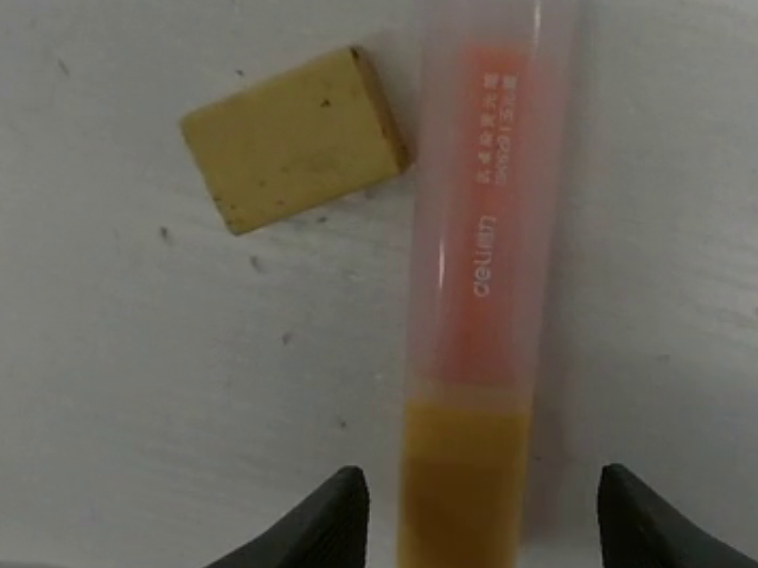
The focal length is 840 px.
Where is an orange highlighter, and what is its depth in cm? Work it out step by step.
Pixel: (483, 270)
Edge pixels: (412, 260), (547, 269)
Apparent size = sqrt((547 - 412)**2 + (269 - 260)**2) = 135 px
Actual size ~ 2.3 cm
Distance from the camera = focal length * actual size / apparent size = 840 * 2.3 / 135 = 14.3 cm
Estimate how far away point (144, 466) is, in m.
0.18
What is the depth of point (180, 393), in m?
0.17
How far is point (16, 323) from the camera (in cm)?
16.8
